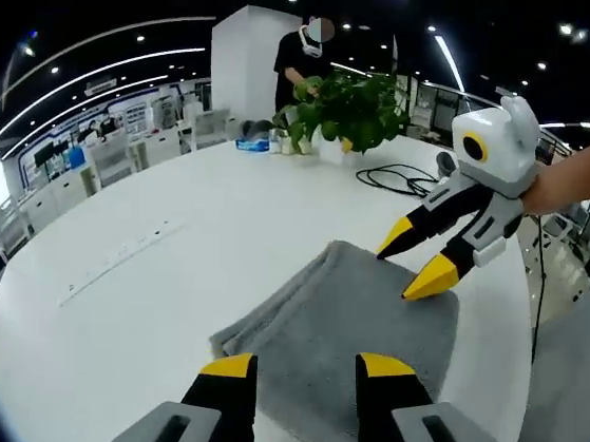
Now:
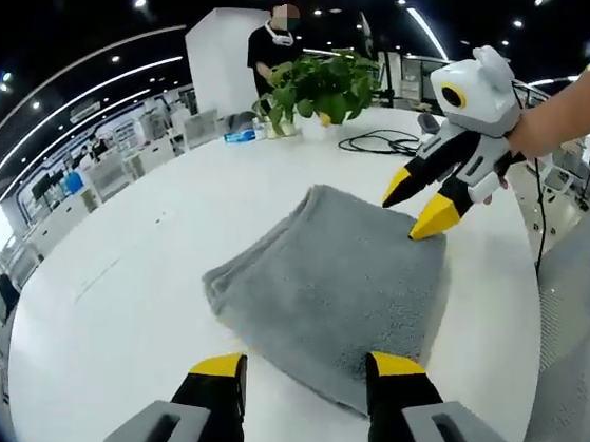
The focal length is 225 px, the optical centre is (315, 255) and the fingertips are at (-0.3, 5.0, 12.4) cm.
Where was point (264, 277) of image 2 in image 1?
[280, 340]
